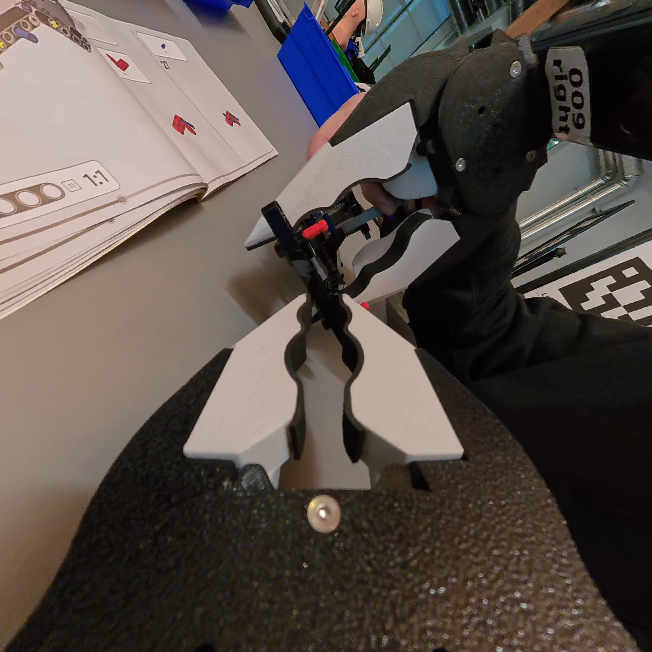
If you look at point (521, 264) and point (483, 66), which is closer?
point (483, 66)

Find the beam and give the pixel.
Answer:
(282, 229)

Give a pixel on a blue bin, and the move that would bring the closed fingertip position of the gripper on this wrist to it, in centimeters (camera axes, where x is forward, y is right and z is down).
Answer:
[314,70], offset (43.6, -2.5, -53.5)

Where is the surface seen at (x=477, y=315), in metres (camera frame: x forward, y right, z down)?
(0.301, 0.166, -0.011)

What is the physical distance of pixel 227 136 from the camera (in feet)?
0.835

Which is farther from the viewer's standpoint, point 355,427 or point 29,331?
point 29,331

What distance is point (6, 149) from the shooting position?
102 mm

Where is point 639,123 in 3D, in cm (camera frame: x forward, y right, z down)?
(9.1, 10.4, -6.7)

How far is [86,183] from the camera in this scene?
117mm

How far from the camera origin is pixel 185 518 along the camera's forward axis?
49mm

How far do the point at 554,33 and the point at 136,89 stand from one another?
0.775 ft

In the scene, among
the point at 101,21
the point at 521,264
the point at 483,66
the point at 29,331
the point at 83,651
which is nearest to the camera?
the point at 83,651

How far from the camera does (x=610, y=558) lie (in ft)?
0.599

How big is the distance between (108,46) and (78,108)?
11.5 centimetres

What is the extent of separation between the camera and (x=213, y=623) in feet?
0.126

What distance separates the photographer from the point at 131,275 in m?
0.129

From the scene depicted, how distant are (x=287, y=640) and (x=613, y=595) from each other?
0.265 meters

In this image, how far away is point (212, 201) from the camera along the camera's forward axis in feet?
0.653

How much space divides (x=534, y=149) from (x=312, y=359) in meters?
0.180
